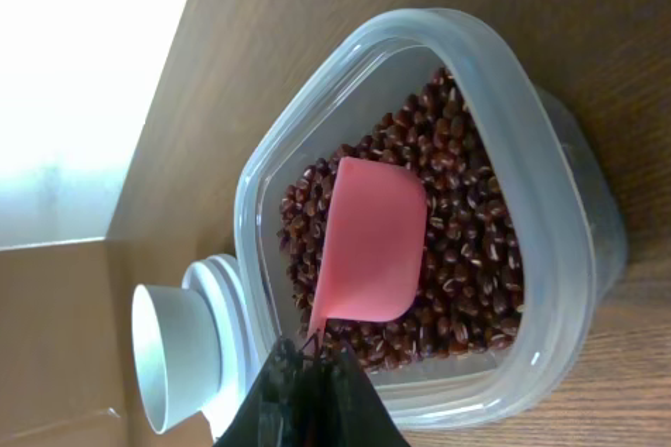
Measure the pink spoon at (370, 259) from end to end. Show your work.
Actual span ≈ 3.9 cm
Edges: (360, 318), (387, 164)
Apparent span = √((387 - 360)² + (318 - 164)²) = 156 px
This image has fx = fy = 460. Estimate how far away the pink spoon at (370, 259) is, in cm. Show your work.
Depth = focal length × actual span / apparent span = 460 × 3.9 / 156 = 11.5 cm
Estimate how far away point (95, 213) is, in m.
1.01
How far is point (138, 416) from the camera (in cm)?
90.8
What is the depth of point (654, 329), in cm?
14.2
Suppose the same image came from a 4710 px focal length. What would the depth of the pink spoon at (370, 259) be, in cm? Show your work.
Depth = focal length × actual span / apparent span = 4710 × 3.9 / 156 = 117.8 cm
